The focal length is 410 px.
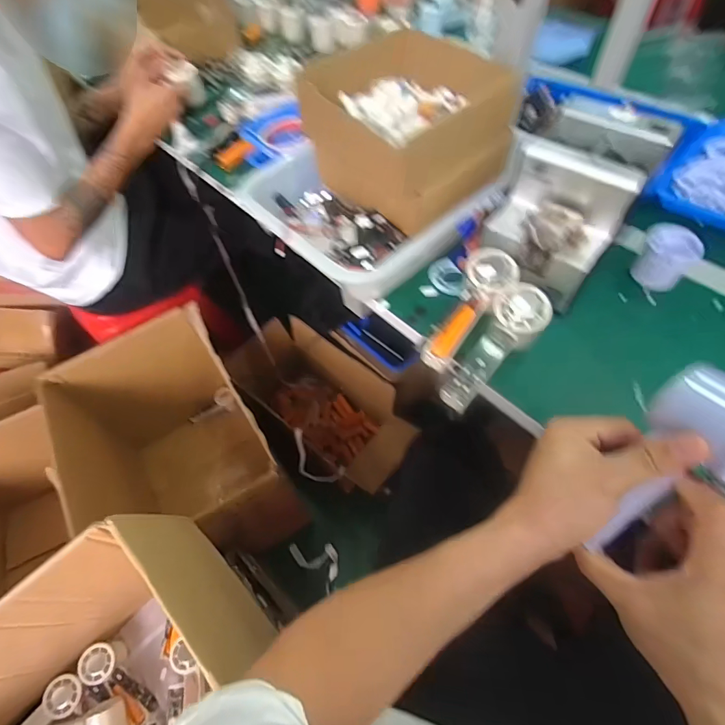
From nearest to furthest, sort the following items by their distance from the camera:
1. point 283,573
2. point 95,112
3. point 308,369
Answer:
point 95,112, point 283,573, point 308,369

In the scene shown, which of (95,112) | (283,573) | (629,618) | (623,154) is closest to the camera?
(629,618)

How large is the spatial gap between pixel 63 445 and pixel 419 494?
84.1 centimetres

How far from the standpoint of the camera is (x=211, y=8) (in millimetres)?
891

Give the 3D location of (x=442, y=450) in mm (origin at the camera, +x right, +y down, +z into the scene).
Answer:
(122, 134, 621)

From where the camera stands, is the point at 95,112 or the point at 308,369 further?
the point at 308,369

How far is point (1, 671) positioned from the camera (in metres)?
0.562

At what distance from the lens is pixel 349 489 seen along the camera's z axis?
1055 millimetres

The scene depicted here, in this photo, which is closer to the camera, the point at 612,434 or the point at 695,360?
the point at 612,434

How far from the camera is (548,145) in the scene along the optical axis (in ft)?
1.449

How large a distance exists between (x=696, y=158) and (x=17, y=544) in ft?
5.621

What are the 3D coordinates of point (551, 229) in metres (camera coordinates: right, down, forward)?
(0.208, -0.146, 0.449)

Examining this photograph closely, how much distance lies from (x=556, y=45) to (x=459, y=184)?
2.046 feet

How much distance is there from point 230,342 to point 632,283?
1022 millimetres

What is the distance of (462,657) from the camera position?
21.93 inches

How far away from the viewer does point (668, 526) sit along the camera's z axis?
0.963 feet

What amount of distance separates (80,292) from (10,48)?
1.333 ft

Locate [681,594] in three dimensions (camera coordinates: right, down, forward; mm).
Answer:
(210, 153, 268)

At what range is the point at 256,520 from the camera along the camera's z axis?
2.658 ft

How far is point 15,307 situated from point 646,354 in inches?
57.48

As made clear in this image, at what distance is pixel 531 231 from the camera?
1.509 ft

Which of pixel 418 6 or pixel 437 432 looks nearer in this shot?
pixel 437 432

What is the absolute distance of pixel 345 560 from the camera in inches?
40.06
